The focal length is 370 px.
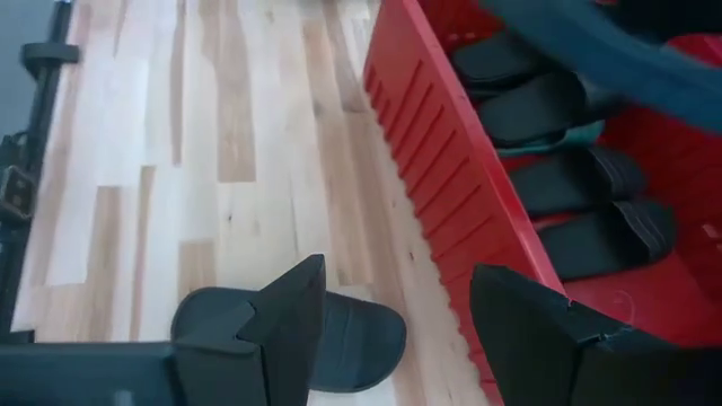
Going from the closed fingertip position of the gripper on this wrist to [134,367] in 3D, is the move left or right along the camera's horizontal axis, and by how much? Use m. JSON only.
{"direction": "left", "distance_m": 0.032}

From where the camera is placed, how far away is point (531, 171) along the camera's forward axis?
547mm

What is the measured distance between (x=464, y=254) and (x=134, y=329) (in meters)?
0.352

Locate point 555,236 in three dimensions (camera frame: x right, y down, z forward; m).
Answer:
(0.271, 0.043, 0.509)

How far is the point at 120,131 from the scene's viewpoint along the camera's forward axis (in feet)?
1.469

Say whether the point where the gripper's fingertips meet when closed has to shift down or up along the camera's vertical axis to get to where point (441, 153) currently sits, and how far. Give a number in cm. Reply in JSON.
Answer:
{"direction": "up", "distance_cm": 7.6}

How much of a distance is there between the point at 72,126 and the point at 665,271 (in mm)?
836

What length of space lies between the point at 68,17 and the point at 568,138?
741mm

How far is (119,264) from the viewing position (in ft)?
1.264

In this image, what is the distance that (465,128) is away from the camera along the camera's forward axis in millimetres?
325

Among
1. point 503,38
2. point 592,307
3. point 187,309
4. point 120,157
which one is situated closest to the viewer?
point 187,309

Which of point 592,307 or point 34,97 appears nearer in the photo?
point 34,97

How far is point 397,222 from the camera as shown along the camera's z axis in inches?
19.54

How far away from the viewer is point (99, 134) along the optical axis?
44.0 centimetres

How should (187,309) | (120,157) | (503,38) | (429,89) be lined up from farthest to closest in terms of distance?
(503,38)
(120,157)
(429,89)
(187,309)

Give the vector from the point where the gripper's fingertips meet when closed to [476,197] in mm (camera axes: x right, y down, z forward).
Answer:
(100, -26, 242)

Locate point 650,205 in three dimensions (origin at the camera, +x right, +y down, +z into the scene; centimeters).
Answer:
(42.7, 0.0, 53.6)

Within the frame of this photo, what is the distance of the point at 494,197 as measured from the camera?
0.305m

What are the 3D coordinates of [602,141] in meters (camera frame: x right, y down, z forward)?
(0.426, -0.113, 0.640)

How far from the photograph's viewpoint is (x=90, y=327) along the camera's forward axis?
13.99 inches

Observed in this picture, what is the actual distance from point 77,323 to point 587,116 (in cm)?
66.9

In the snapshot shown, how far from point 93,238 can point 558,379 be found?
0.459 meters

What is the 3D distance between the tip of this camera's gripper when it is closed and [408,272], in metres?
0.370

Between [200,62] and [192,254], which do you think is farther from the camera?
[200,62]

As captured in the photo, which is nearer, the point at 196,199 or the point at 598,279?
the point at 196,199

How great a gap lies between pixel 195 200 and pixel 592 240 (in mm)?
533

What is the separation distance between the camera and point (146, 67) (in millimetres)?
496
